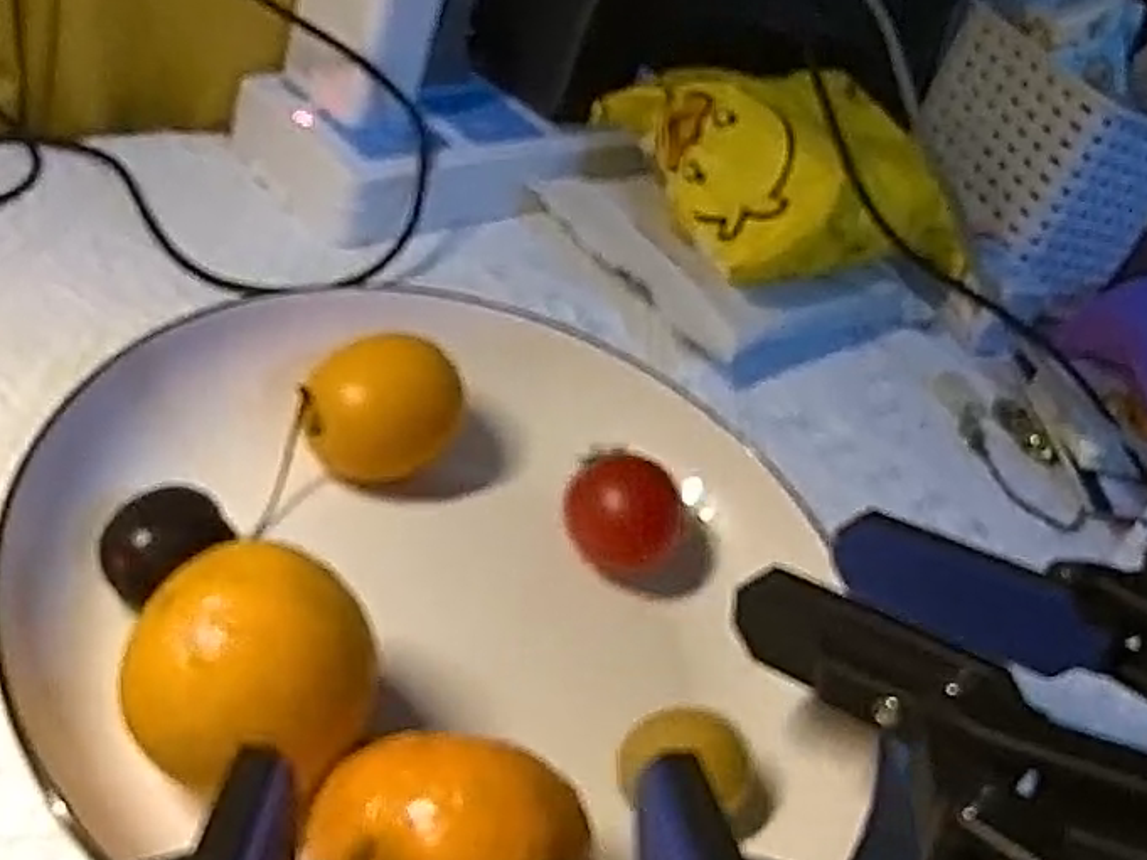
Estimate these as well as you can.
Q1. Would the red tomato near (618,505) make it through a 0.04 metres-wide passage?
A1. Yes.

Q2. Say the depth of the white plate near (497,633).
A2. 21.6 centimetres.

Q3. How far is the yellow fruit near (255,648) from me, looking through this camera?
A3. 14.9 centimetres.

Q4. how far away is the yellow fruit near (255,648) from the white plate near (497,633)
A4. 7.7 centimetres.

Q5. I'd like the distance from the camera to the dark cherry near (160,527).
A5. 18.2 centimetres.

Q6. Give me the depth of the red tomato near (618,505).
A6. 22.2 centimetres.

